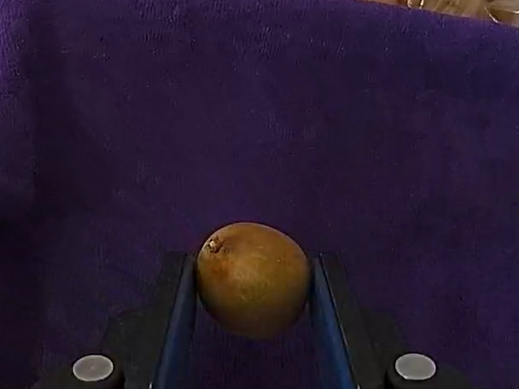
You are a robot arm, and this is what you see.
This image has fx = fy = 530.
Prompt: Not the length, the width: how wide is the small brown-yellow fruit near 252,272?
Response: 1.0 inches.

